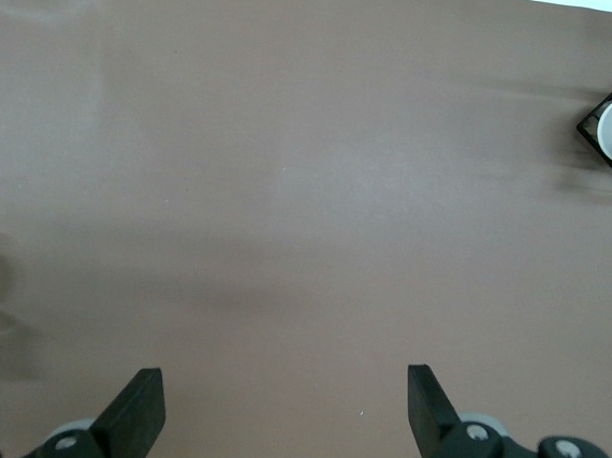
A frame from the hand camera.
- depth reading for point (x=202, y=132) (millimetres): 628
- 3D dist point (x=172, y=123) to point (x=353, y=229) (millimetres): 317
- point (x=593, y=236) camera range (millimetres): 617
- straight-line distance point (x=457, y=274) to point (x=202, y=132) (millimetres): 443
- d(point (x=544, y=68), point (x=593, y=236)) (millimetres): 265
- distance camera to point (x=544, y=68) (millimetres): 604
